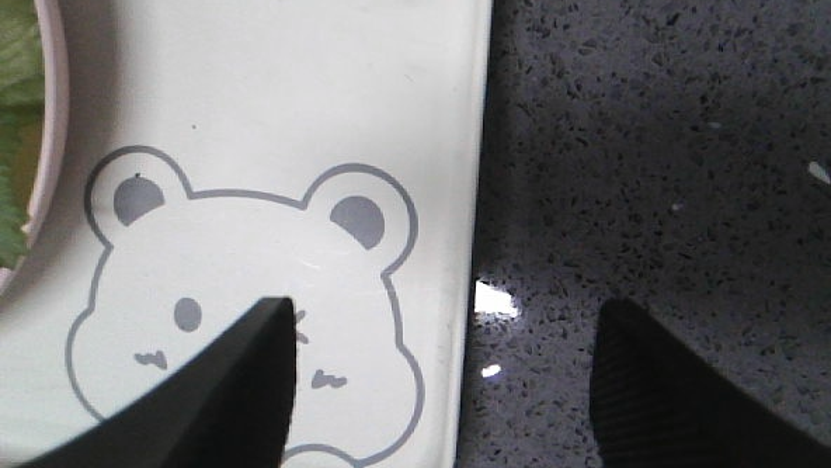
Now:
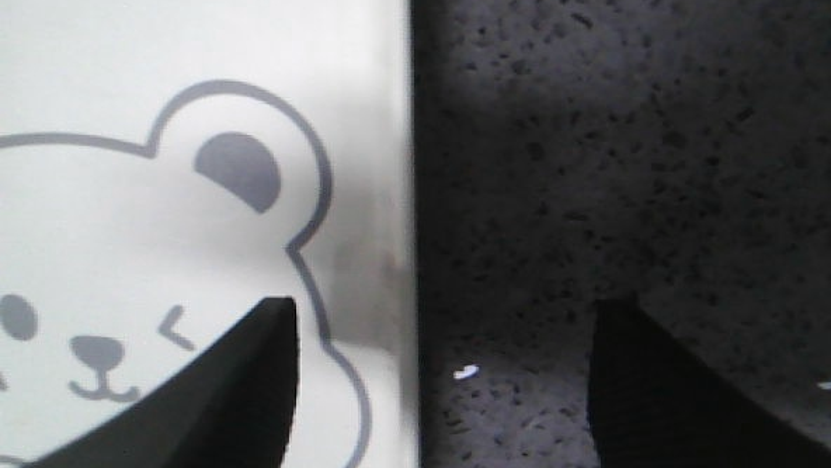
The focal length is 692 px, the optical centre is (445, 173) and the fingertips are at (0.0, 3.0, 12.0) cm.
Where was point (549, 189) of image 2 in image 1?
[555, 245]
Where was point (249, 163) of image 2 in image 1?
[365, 216]
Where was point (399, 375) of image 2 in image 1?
[447, 367]
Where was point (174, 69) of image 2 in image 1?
[326, 155]
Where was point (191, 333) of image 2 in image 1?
[307, 331]
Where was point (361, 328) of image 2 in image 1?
[424, 331]
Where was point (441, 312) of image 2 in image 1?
[478, 327]
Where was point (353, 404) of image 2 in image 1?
[412, 387]
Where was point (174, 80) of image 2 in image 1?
[325, 162]
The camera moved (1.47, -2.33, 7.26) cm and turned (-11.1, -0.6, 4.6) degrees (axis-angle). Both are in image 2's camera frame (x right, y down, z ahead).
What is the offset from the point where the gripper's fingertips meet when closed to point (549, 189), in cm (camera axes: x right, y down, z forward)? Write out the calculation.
In image 1: (555, 245)
Lens distortion: small
With the camera's turn undone = (555, 245) rotated by (11.1, 0.6, -4.6) degrees = (562, 101)
Parallax in y = 101 - 189 = -88 px
Pixels from centre = 101 - 173 = -72 px
Depth = (focal length * move down - pixels from centre * move ahead) / parallax = (692 * (-2.33) - (-72) * 7.26) / (-88) = (-1612.36 - (-522.72)) / (-88) = -1089.64 / (-88) = 12.4 cm
Right of the camera = (x - centre x) * depth / focal length = (549 - 445) * 12.4 / 692 = 1.9 cm
Down from the camera = (y - centre y) * depth / focal length = (189 - 173) * 12.4 / 692 = 0.3 cm
Offset = (right, down, depth) - fingertips = (1.9, 0.3, 12.4) - (0.0, 3.0, 12.0) = (1.9, -2.7, 0.4) cm
Between the fingers? no
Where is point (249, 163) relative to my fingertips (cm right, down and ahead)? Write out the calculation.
In image 1: (365, 216)
Lens distortion: small
With the camera's turn undone = (365, 216) rotated by (11.1, 0.6, -4.6) degrees = (370, 88)
Parallax in x = 370 - 249 = 121 px
Pixels from centre = 370 - 445 = -75 px
Depth = (focal length * move right - pixels from centre * move ahead) / parallax = (692 * 1.47 - (-75) * 7.26) / 121 = (1017.24 - (-544.5)) / 121 = 1561.74 / 121 = 12.9 cm
Right of the camera = (x - centre x) * depth / focal length = (249 - 445) * 12.9 / 692 = -3.7 cm
Down from the camera = (y - centre y) * depth / focal length = (163 - 173) * 12.9 / 692 = -0.2 cm
Offset = (right, down, depth) - fingertips = (-3.7, -0.2, 12.9) - (0.0, 3.0, 12.0) = (-3.7, -3.2, 0.9) cm
Between the fingers? no
